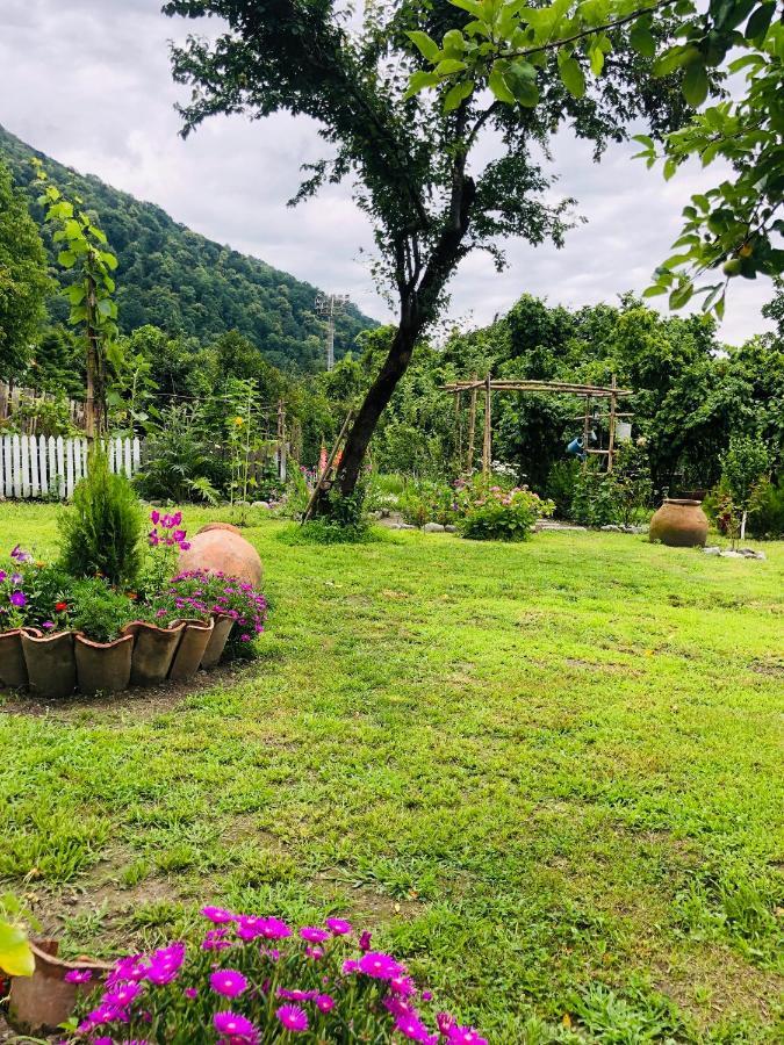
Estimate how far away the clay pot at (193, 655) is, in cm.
360.9
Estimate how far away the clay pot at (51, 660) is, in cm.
322.3
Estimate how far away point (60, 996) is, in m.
1.249
